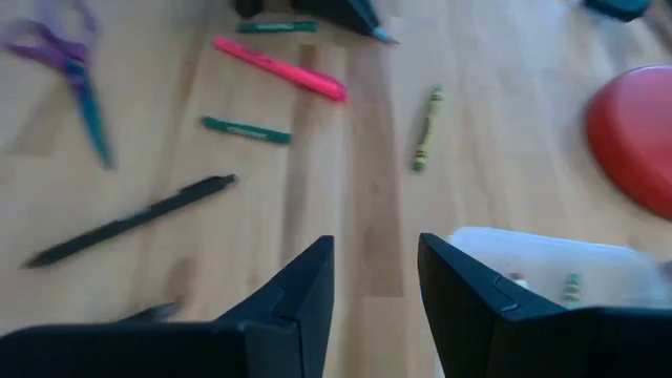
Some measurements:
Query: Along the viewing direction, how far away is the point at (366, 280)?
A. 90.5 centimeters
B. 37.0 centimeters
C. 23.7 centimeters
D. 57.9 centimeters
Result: C.
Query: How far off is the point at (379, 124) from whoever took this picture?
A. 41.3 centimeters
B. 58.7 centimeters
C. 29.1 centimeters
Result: C.
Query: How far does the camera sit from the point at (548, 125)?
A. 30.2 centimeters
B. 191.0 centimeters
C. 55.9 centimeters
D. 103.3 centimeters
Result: A.
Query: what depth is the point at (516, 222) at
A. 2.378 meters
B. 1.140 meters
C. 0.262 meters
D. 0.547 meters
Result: C.
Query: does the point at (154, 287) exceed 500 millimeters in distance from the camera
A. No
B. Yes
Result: A.
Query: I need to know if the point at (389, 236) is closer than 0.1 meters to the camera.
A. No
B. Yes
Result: A.
